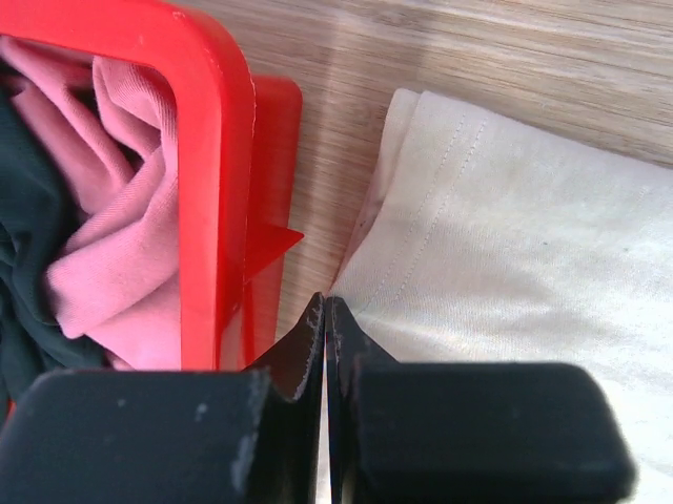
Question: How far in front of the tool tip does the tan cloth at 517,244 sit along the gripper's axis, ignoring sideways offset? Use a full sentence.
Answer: The tan cloth at 517,244 lies ahead of the gripper tips, along the gripper axis, by 16 millimeters.

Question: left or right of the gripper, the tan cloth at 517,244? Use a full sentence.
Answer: From the hand's current position, the tan cloth at 517,244 is to the right.

